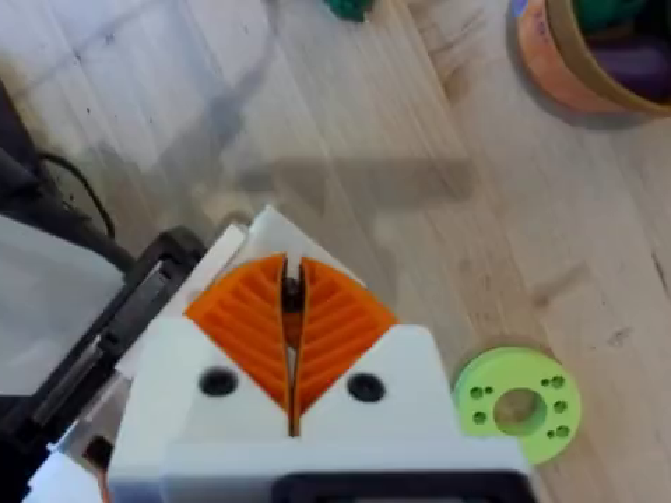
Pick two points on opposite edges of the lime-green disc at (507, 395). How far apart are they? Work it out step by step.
Actual size ≈ 9.1 cm
Endpoints: (460, 373), (578, 428)
Size in the image = √((578 − 460)² + (428 − 373)²) = 130 px
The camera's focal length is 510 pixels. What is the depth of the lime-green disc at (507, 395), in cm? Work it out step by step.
Distance = focal length × actual size / size in the image = 510 × 9.1 / 130 = 35.7 cm
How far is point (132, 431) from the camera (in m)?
0.121
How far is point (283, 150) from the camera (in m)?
0.370
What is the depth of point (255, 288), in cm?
17.7
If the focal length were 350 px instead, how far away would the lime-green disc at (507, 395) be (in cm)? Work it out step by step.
Distance = focal length × actual size / size in the image = 350 × 9.1 / 130 = 24.5 cm
